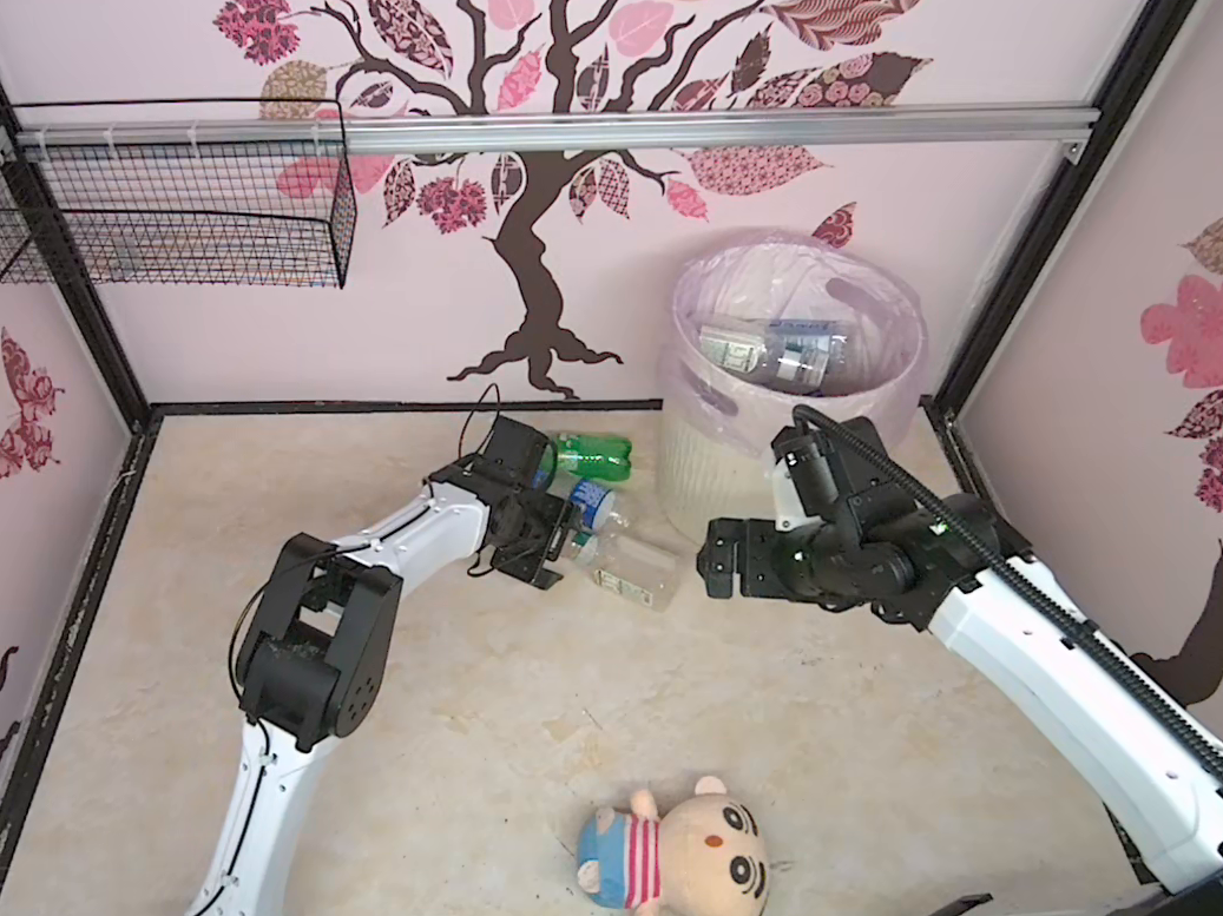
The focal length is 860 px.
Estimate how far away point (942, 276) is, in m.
1.156
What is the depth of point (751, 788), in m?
0.880
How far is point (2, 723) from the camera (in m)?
0.936
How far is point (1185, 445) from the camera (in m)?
0.842
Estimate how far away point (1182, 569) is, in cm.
82.6
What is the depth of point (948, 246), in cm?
111.2
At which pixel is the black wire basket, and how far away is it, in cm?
(149, 186), 95.1 cm
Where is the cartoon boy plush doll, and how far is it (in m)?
(701, 863), 0.763 m
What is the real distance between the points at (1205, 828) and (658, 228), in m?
0.835
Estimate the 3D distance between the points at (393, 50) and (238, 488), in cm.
57.8
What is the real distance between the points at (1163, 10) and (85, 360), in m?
1.286
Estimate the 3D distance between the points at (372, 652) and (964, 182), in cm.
92.4
